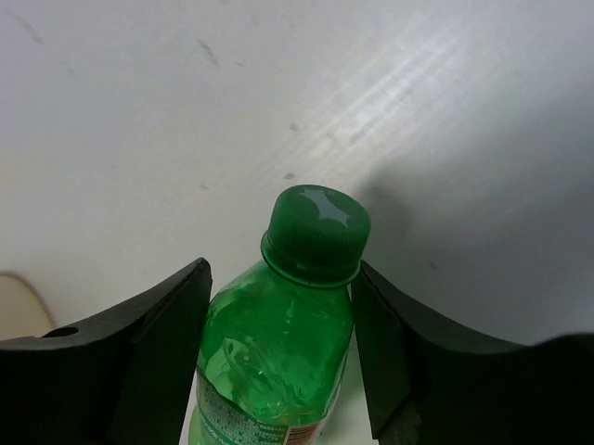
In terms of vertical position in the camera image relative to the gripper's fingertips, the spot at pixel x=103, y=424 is further down.
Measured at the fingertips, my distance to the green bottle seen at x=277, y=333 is 39 millimeters.
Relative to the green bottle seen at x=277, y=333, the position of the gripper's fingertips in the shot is higher.
